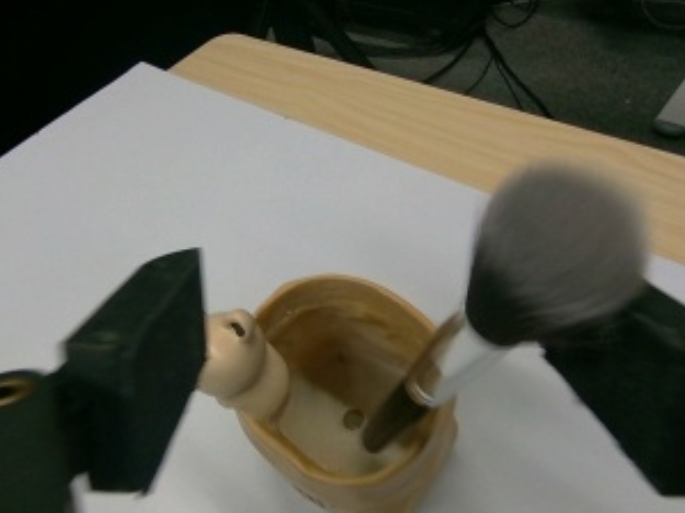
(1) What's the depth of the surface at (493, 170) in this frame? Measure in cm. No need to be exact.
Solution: About 33 cm.
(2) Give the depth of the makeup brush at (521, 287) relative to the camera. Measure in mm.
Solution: About 74 mm.
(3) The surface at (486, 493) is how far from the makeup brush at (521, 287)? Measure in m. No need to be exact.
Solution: About 0.16 m.
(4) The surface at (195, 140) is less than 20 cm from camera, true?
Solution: No.
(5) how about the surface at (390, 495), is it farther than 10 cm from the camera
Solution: Yes.
